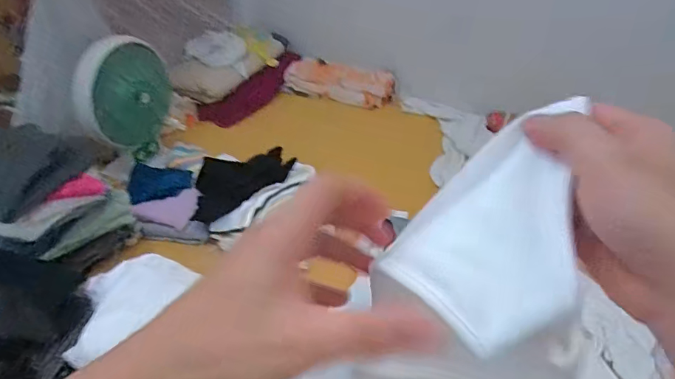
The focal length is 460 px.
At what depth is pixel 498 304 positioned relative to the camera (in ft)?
0.636

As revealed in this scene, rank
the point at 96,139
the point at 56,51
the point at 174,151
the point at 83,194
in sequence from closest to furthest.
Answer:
the point at 83,194, the point at 56,51, the point at 96,139, the point at 174,151

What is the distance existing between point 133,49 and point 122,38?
39 mm

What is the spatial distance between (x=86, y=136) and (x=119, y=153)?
9.8 cm

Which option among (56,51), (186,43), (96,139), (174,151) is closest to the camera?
(56,51)

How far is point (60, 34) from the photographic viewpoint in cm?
108.2

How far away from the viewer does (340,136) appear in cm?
177.9

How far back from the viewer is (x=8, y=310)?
3.079 ft

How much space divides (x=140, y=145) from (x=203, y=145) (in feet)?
0.981

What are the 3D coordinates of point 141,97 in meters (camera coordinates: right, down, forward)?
(-0.541, -0.254, 1.265)

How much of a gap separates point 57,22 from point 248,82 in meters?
0.686

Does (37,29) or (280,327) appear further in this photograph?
(37,29)

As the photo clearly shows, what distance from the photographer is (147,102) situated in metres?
1.282

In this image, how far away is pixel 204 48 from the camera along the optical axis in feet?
5.545

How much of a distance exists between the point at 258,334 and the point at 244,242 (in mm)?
40

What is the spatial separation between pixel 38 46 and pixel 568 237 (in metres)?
1.248

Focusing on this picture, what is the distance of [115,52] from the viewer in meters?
1.191

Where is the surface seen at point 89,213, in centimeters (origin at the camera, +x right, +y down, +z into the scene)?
(-54.5, 5.3, 100.8)

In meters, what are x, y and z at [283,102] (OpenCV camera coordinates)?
(-0.211, -0.340, 1.778)

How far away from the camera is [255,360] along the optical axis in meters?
0.181

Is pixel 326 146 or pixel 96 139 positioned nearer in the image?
pixel 96 139

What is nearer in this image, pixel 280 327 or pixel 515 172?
pixel 280 327

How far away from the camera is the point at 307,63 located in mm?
1857
